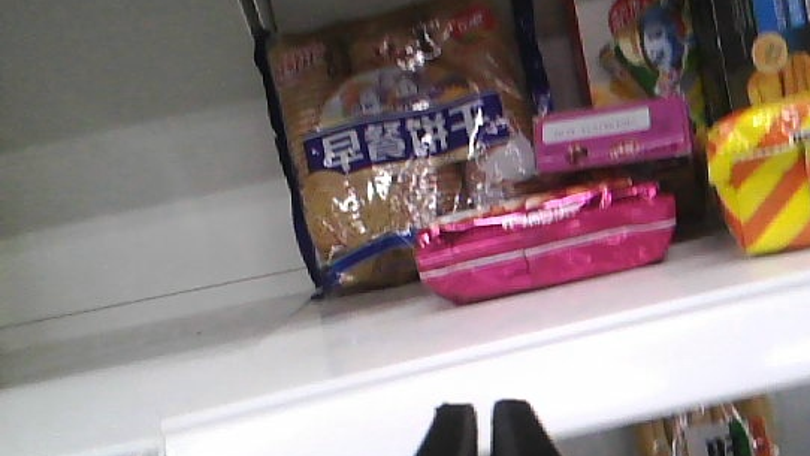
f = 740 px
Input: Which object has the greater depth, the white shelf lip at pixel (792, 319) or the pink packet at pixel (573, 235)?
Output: pink packet
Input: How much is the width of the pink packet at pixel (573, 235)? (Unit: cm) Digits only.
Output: 4.2
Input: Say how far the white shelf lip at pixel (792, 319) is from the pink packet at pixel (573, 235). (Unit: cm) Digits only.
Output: 11.7
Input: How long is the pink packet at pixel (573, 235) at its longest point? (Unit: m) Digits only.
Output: 0.121
